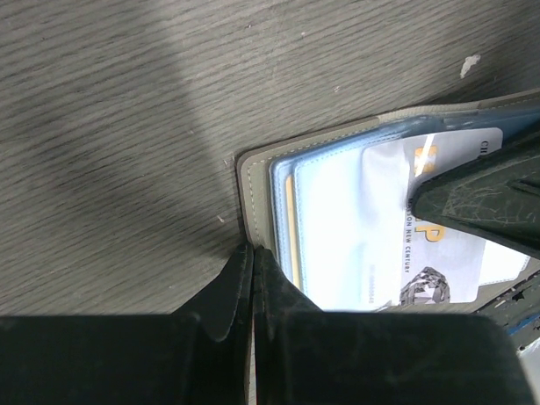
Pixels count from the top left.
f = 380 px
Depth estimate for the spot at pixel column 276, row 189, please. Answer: 13.6 centimeters
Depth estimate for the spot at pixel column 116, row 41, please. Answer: 9.6 centimeters
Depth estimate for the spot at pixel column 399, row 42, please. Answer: 13.5 centimeters
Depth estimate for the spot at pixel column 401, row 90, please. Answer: 14.6 centimeters
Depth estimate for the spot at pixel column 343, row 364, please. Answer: 3.2 centimeters
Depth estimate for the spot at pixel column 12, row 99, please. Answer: 9.2 centimeters
